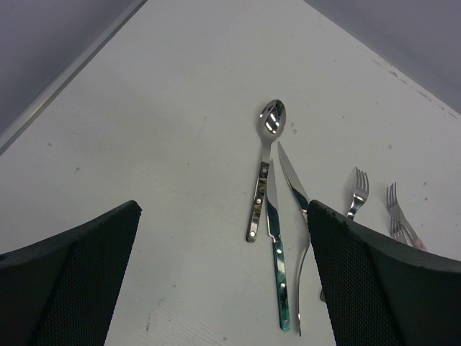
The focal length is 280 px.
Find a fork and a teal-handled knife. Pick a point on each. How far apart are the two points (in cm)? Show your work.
Fork: pixel (394, 209), depth ≈ 45.7 cm
Teal-handled knife: pixel (271, 192), depth ≈ 41.0 cm
Gap across the image ≈ 21.1 cm
Depth gap = 45.7 − 41.0 = 4.7 cm
Total distance = √(gap across the image² + depth gap²) = √(21.1² + 4.7²) = 21.6 cm
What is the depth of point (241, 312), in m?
0.36
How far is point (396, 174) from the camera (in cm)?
47.4
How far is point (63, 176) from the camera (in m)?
0.35
